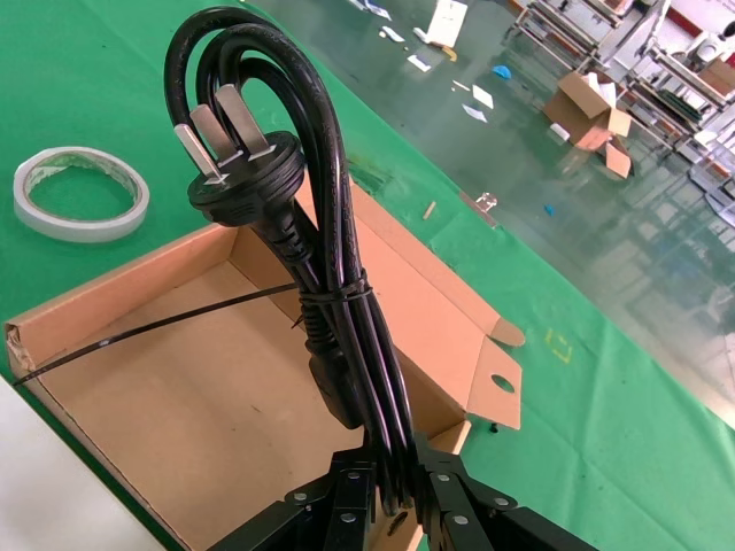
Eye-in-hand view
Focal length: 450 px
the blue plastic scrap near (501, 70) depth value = 177 inches
